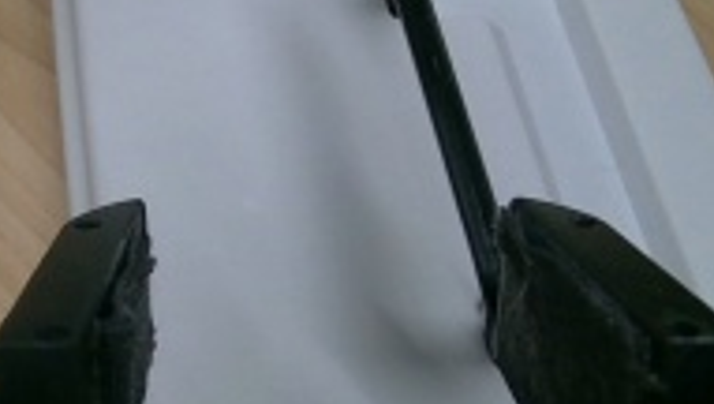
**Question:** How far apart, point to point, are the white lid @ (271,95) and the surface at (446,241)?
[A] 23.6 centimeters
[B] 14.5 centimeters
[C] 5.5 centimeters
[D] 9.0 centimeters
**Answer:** [C]

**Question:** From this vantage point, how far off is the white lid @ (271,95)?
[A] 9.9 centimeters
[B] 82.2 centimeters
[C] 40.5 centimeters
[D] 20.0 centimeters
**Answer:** [D]

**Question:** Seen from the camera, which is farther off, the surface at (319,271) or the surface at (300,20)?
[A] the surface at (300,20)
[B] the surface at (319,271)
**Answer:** [A]

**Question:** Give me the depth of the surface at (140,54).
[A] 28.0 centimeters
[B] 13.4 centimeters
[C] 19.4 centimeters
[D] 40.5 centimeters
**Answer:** [C]

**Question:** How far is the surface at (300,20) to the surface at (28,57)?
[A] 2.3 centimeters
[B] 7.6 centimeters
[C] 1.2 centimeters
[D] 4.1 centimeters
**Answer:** [B]

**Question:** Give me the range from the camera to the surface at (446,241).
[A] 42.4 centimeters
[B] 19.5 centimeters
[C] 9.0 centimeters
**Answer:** [B]

